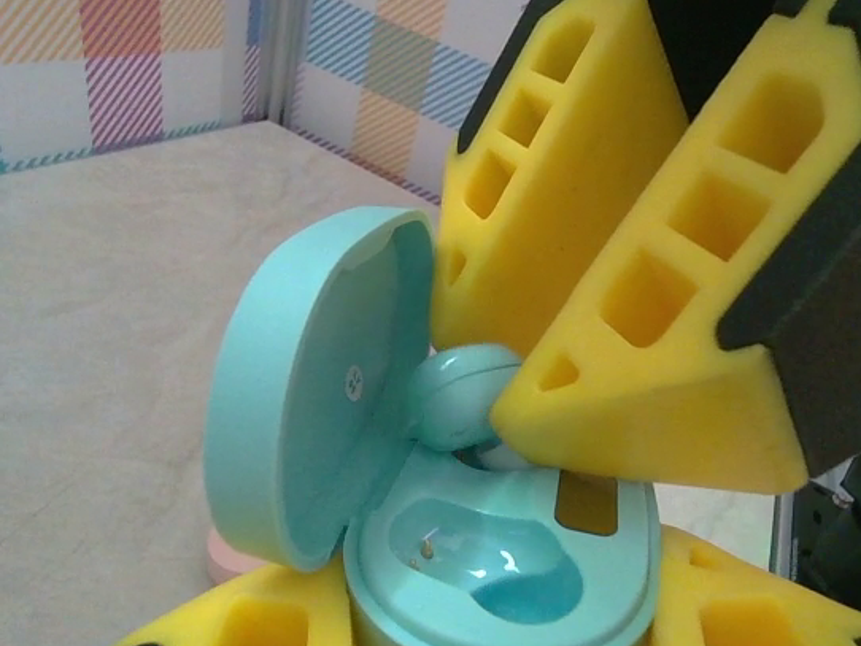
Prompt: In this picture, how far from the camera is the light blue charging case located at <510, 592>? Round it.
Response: About 7 cm from the camera.

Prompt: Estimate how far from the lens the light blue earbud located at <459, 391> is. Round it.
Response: Around 9 cm.

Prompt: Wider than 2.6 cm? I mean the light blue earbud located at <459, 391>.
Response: no

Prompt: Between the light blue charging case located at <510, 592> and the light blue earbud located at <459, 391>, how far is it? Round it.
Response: 3 cm

